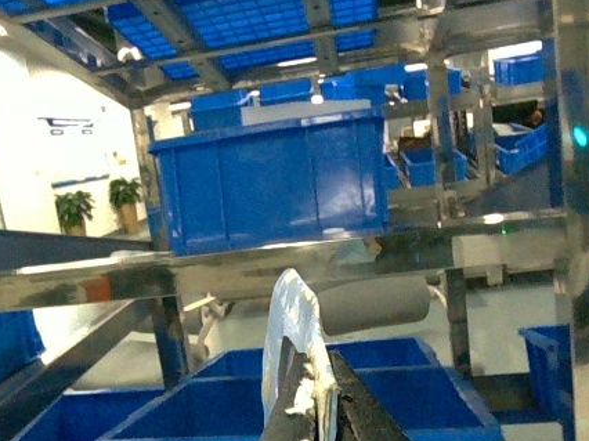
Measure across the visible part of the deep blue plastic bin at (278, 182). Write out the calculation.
True size ≈ 33.1 cm
Opposite edges: (162, 198), (382, 168)
Size in the image = sqrt((382 - 162)^2 + (198 - 168)^2) = 222 px
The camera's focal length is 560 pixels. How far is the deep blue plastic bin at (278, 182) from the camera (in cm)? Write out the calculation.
Depth = focal length * true size / size in the image = 560 * 33.1 / 222 = 83.5 cm
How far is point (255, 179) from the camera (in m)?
0.826
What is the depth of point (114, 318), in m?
1.125
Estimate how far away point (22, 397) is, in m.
0.820
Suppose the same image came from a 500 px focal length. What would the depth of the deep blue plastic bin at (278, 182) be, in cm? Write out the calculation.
Depth = focal length * true size / size in the image = 500 * 33.1 / 222 = 74.5 cm
